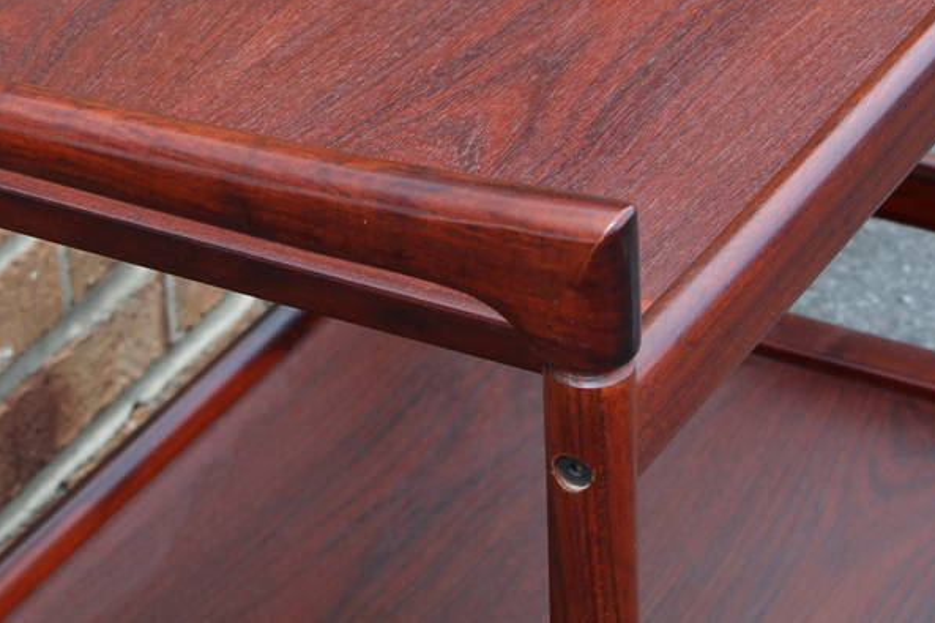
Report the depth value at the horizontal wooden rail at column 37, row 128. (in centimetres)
122.7 centimetres.

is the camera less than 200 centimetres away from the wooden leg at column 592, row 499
Yep

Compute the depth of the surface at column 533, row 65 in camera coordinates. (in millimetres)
Its depth is about 1373 millimetres.

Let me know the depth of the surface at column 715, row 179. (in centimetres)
The surface at column 715, row 179 sits about 130.9 centimetres away.

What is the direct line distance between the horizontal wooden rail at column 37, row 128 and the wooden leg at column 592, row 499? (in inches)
Close to 8.2 inches.

